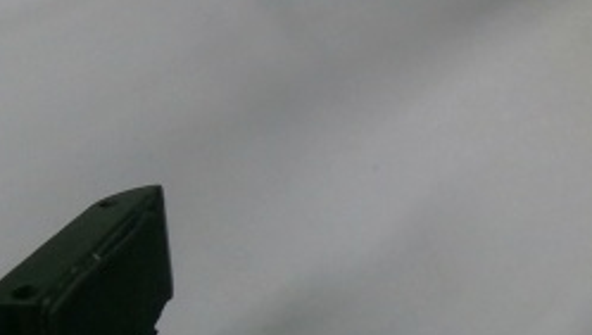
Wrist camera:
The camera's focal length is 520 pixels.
range offset point x=353, y=8 behind point x=167, y=288 (centimetres)	11.7
camera range to point x=557, y=193 (centimetres)	15.7
viewer distance to point x=486, y=89 (centimetres)	18.3
point x=557, y=193 / point x=10, y=79 distance (centimetres)	18.7
point x=10, y=79 camera range (centimetres)	18.4
